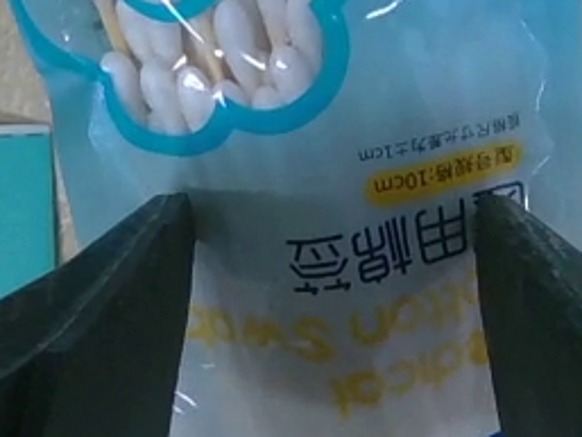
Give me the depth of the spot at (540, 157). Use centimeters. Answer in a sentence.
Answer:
In this image, the depth of the spot at (540, 157) is roughly 14.5cm.
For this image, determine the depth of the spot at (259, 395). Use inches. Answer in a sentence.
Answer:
Relative to the camera, the spot at (259, 395) sits at a depth of 6.5in.
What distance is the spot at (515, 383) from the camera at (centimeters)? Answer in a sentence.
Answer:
Measured from the camera, the spot at (515, 383) is 12.2cm away.
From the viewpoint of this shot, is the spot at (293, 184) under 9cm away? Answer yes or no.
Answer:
no
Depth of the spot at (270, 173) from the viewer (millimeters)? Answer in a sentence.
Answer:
The spot at (270, 173) sits 144mm from the camera.
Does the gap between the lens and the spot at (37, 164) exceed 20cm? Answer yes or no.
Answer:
no
